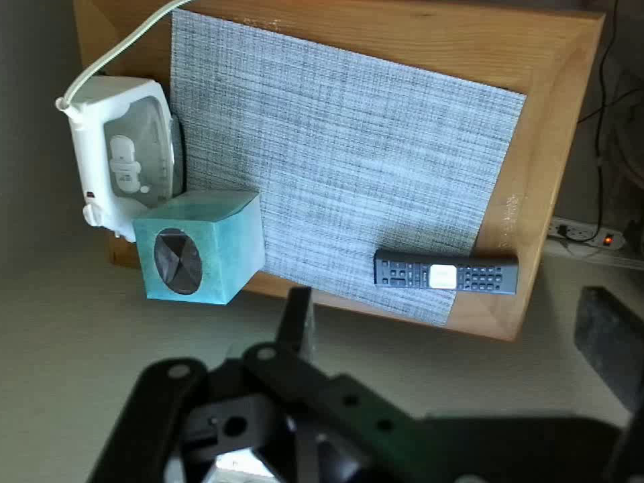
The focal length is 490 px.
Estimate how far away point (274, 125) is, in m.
0.653
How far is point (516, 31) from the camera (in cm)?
54.5
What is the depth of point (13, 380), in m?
0.656
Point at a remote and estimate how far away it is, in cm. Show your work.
Pixel: (406, 270)
Opposite edges: (374, 268), (517, 276)
Span in pixels = sqrt((517 - 374)**2 + (276 - 268)**2) = 143 px
Physical span ~ 18.5 cm
Distance = focal length * physical span / span in pixels = 490 * 18.5 / 143 = 63.4 cm
